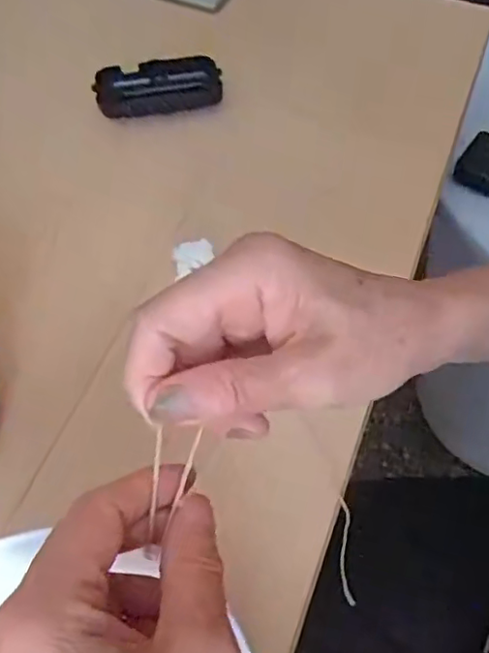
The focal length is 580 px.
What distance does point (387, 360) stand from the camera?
0.728 feet

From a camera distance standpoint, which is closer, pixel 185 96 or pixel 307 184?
pixel 185 96

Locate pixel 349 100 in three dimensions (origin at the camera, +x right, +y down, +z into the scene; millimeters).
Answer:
(136, -279, 754)

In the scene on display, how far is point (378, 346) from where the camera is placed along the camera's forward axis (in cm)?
21.7

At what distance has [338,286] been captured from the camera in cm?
22.0

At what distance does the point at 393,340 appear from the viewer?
0.722 feet

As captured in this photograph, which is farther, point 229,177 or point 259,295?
point 229,177

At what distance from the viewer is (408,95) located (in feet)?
2.419

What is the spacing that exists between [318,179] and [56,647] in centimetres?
76.6

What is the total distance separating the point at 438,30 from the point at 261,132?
243 mm

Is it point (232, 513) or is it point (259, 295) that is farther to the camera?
point (232, 513)

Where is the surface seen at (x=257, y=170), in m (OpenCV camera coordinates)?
(0.024, -0.211, 0.839)

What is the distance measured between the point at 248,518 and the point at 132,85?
16.32 inches

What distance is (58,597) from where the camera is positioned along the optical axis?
175mm

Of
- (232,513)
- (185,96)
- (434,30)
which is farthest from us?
(434,30)

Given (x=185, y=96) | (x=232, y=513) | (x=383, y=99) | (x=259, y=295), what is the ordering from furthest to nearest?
(x=383, y=99) > (x=185, y=96) > (x=232, y=513) > (x=259, y=295)

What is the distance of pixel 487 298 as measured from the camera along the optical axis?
255mm

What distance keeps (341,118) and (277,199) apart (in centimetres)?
14.8

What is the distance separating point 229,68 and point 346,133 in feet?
0.555

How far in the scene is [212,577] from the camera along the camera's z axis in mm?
200

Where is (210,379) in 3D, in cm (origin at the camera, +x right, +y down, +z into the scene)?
(-1.1, 2.0, 21.6)

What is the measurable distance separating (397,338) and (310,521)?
0.196 meters

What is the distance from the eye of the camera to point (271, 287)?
215mm
